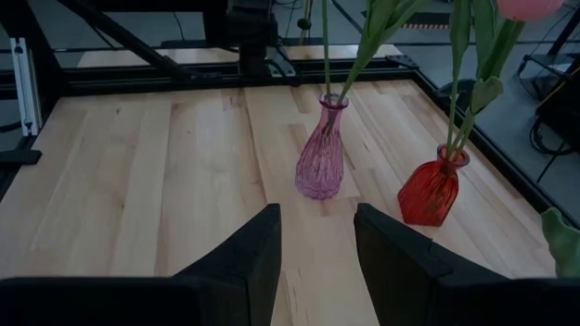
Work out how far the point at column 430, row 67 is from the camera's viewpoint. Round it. 258cm
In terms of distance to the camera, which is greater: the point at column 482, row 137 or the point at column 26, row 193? the point at column 482, row 137
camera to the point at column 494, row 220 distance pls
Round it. 41cm
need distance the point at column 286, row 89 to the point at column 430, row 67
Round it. 242cm
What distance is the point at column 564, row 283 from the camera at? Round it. 4cm
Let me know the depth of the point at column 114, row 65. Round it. 61cm
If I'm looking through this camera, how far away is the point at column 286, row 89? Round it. 61cm
